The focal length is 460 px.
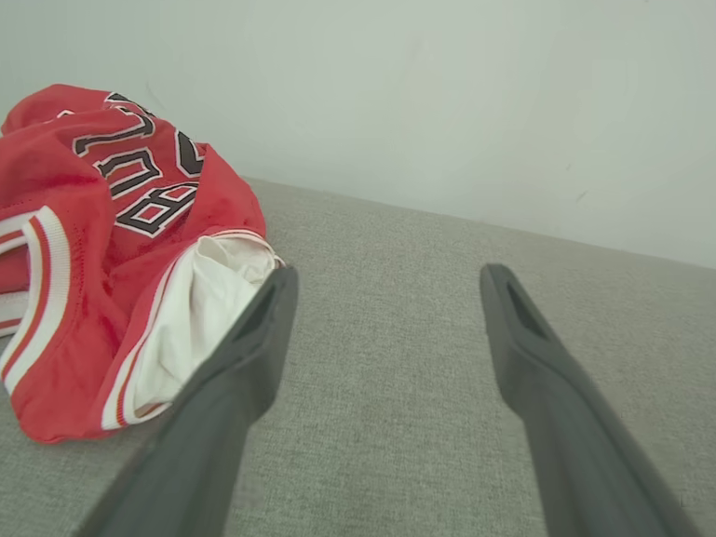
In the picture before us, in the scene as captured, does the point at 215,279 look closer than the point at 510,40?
Yes

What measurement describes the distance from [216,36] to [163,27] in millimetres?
69

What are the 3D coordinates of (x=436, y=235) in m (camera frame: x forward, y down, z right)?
(0.421, -0.031, 0.074)

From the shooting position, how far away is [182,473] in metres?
0.064

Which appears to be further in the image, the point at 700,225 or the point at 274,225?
the point at 700,225

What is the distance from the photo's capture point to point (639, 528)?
5.3cm

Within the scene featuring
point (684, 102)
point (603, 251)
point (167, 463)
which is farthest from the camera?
point (684, 102)

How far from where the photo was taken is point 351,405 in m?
0.243

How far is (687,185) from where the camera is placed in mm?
589

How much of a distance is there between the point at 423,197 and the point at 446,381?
1.375ft

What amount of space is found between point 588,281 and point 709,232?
0.386 metres

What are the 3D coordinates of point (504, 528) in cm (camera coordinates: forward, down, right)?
(20.1, 12.0, 6.7)

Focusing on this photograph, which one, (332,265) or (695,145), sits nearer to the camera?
(332,265)

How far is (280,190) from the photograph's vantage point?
474mm

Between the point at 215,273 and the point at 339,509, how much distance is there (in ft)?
0.413

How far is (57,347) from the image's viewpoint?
0.221 metres

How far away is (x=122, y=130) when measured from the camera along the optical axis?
11.10 inches

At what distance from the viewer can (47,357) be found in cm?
21.7

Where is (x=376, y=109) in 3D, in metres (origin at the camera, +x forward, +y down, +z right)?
(0.593, -0.212, 0.025)

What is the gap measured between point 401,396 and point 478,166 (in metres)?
0.445

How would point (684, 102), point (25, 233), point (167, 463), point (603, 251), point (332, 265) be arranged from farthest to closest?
1. point (684, 102)
2. point (603, 251)
3. point (332, 265)
4. point (25, 233)
5. point (167, 463)

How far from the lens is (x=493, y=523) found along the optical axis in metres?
0.202

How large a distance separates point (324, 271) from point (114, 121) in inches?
6.51
